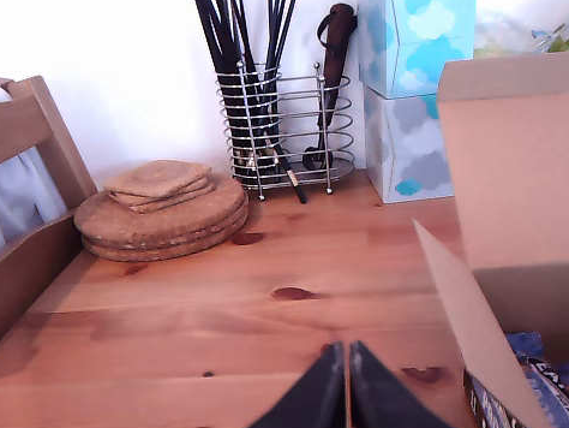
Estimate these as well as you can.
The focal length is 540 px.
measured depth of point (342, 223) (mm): 654
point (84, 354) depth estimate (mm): 457
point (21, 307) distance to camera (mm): 526
